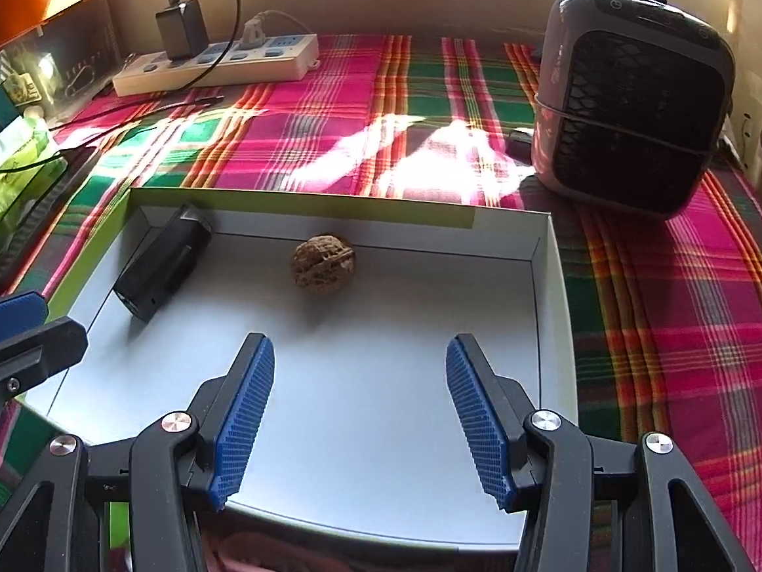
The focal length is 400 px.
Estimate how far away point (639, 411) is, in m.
0.139
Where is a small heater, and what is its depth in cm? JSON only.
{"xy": [638, 81], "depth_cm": 15.6}
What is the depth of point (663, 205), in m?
0.190
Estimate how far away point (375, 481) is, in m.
0.136
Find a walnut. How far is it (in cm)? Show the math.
Pixel: (324, 261)
Edges: (291, 264), (354, 264)
Span in pixels = 354 - 291 = 63 px
True span ≈ 2.9 cm
Depth = focal length · true span / span in pixels = 400 · 2.9 / 63 = 18.4 cm
